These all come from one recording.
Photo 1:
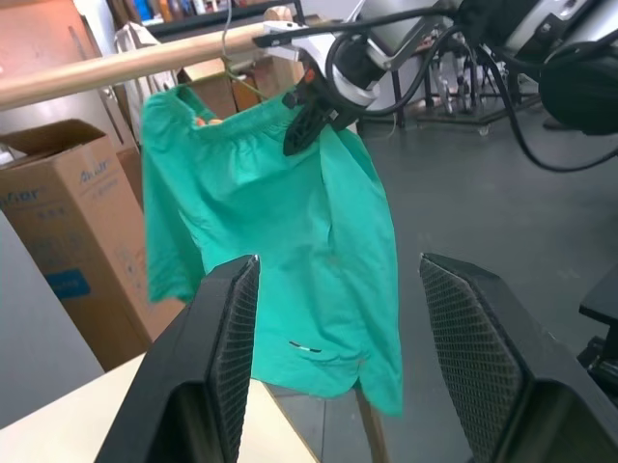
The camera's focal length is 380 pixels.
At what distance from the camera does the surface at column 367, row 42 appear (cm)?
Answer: 30.4 centimetres
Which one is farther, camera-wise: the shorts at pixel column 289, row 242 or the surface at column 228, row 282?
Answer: The shorts at pixel column 289, row 242
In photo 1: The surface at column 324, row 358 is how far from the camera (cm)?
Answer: 36.3 centimetres
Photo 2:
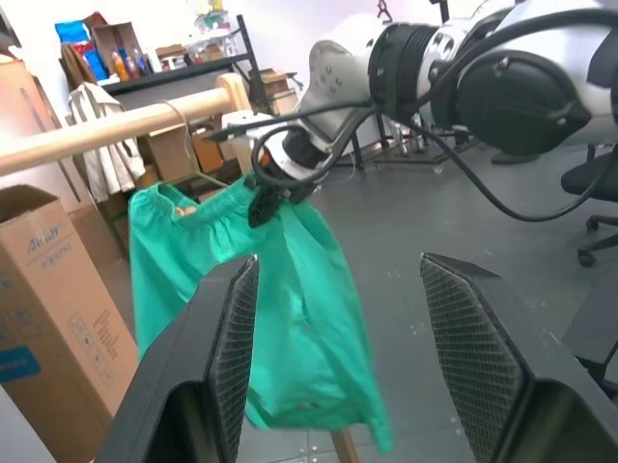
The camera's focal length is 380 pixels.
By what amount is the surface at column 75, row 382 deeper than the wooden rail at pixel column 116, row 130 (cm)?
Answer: 55.4 centimetres
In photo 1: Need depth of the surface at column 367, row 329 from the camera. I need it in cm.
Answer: 37.1 centimetres
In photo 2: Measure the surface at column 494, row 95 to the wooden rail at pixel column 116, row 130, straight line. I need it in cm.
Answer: 43.2 centimetres
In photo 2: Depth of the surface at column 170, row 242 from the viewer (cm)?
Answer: 42.8 centimetres
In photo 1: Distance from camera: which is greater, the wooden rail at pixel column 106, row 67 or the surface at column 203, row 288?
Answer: The wooden rail at pixel column 106, row 67
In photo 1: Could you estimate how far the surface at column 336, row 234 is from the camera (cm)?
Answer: 36.5 centimetres
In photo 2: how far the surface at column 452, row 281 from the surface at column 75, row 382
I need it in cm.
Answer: 122.0 centimetres
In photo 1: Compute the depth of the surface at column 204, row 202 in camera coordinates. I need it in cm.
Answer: 40.0 centimetres
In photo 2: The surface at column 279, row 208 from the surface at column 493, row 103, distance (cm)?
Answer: 22.1 centimetres
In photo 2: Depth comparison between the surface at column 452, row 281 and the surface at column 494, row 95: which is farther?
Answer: The surface at column 494, row 95
